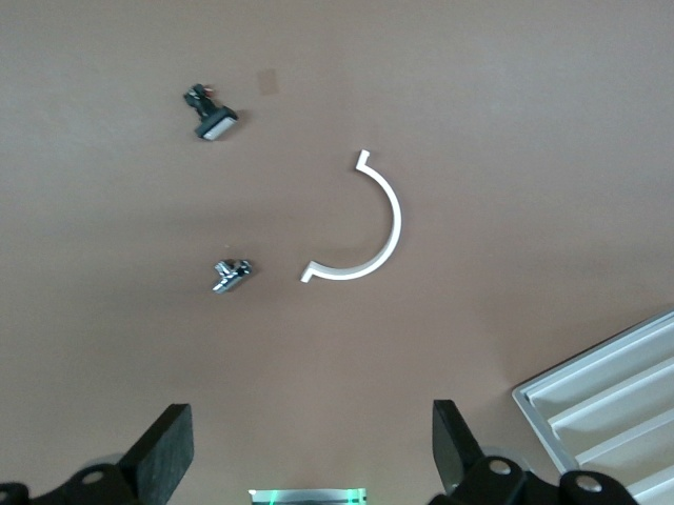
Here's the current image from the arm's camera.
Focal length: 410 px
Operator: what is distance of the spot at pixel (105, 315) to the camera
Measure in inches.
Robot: 23.7 in
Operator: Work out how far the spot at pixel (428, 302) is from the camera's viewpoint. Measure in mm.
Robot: 585 mm
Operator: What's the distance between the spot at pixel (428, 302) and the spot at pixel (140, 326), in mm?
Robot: 426 mm
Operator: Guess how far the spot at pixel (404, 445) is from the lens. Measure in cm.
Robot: 65.2 cm
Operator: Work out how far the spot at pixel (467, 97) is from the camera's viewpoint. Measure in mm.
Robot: 509 mm
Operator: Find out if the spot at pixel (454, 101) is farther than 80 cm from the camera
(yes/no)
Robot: no
